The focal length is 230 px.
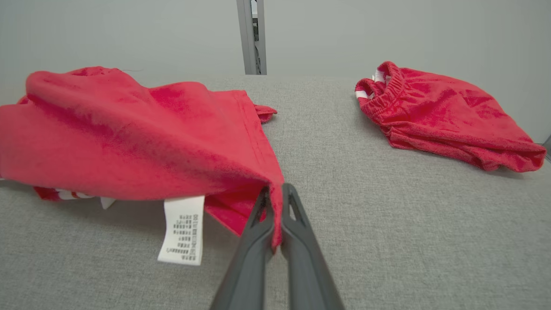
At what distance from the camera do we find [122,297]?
14.4 cm

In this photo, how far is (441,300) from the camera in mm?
139

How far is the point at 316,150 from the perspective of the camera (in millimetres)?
235

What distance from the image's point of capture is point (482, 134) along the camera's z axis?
0.216 metres

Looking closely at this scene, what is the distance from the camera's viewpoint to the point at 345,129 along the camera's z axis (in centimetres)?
26.4

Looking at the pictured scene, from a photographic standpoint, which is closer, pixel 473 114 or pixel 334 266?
pixel 334 266

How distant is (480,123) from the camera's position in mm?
232

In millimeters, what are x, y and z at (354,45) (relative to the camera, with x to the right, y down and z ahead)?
(218, -303, 641)

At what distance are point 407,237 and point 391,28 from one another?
623 millimetres

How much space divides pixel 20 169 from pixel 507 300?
0.322 metres

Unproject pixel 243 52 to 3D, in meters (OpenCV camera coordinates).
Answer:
(-0.094, -0.299, 0.677)

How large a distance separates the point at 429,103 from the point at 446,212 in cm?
11.4

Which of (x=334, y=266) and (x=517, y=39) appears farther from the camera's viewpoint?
(x=517, y=39)

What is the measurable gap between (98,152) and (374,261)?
19.1 centimetres

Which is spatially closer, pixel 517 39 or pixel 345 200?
pixel 345 200

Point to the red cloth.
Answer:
(129, 134)

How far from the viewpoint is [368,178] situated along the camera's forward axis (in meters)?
0.208

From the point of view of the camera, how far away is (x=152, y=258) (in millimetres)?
160
